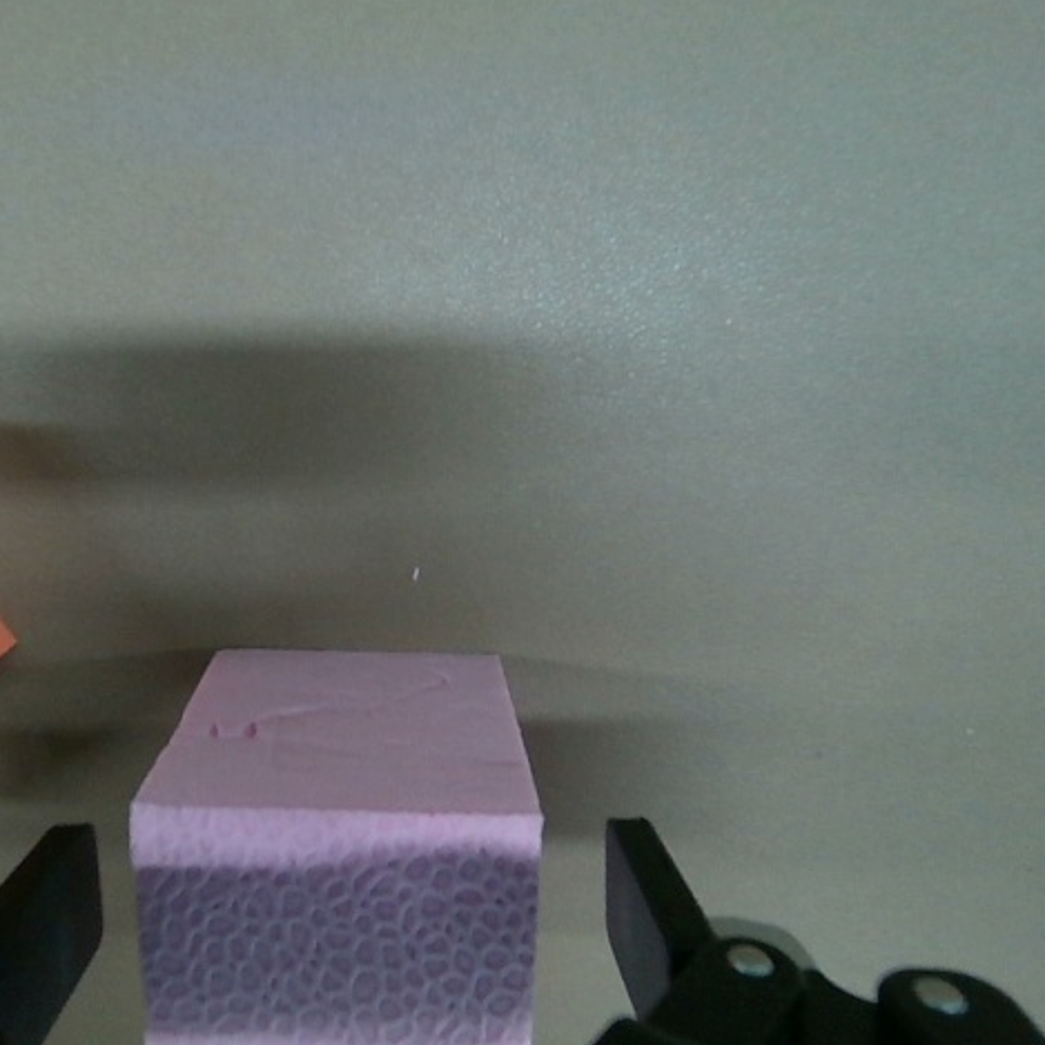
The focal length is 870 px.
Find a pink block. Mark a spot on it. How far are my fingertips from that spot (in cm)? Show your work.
Where the fingertips would meet: at (353, 832), depth ≈ 16.4 cm
Pink block: at (339, 821), depth ≈ 12.6 cm
Ahead = object depth - fingertip depth = 12.6 - 16.4 = -3.8 cm
Right of the fingertips ≈ 0.1 cm
Down from the fingertips ≈ -1.6 cm
Total distance = √(ahead² + right² + down²) = √((-3.8)² + 0.1² + (-1.6)²) = 4.1 cm
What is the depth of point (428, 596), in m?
0.184
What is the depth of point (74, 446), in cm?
17.8
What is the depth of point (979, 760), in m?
0.190
